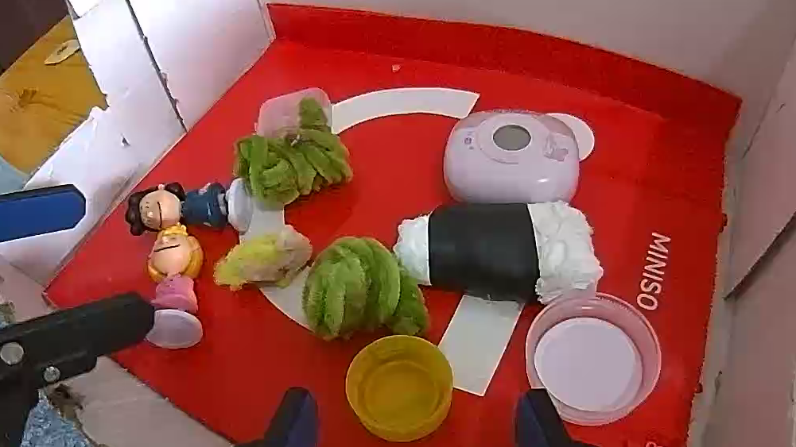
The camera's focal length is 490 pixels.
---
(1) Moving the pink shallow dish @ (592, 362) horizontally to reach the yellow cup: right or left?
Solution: left
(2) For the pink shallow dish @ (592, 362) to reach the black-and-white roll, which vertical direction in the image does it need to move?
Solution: up
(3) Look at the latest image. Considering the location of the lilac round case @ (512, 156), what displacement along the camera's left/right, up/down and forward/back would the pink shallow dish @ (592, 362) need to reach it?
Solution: 0.018 metres left / 0.068 metres up / 0.030 metres forward
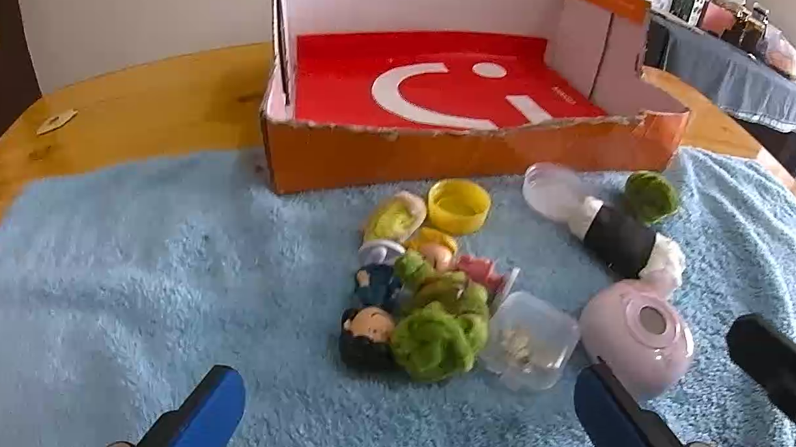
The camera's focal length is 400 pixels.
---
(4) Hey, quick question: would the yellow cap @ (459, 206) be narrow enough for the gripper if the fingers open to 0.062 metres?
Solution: yes
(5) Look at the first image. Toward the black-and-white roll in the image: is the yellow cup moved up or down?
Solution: up
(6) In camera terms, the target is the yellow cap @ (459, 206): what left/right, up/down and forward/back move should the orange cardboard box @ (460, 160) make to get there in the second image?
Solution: 0.003 metres left / 0.028 metres down / 0.012 metres back
